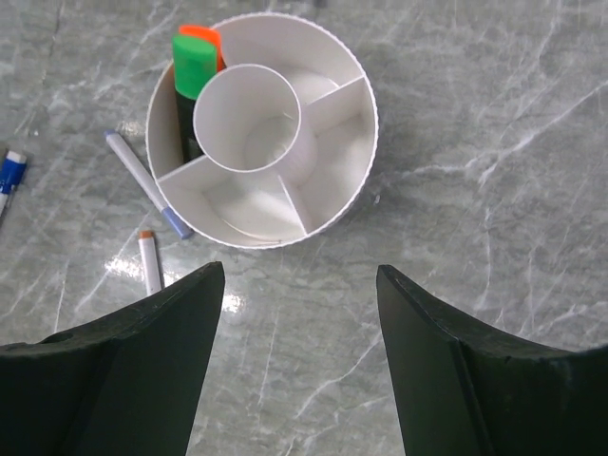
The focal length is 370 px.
(1) Please report the distance between the lens and the spot at pixel (549, 156).
Solution: 303 millimeters
(2) Range to the green-capped marker at (193, 62)?
Solution: 215 millimeters
(3) What's the camera depth reading for the orange-capped marker at (204, 36)?
Solution: 217 millimeters
(4) The spot at pixel (29, 299) is it farther from camera than the spot at pixel (458, 416)?
Solution: yes
(5) Give the depth of the spot at pixel (442, 114) relative to the camera.
Solution: 313 millimeters
(6) Checking: how far is the spot at pixel (15, 106) from my camera right now?
Solution: 359 millimeters
(7) Depth check: which is nearer the camera, the spot at pixel (99, 59) or the spot at pixel (187, 117)?
Solution: the spot at pixel (187, 117)
(8) Between the green-capped marker at (193, 62) and the spot at pixel (29, 299), how far is it?
Solution: 295 millimeters
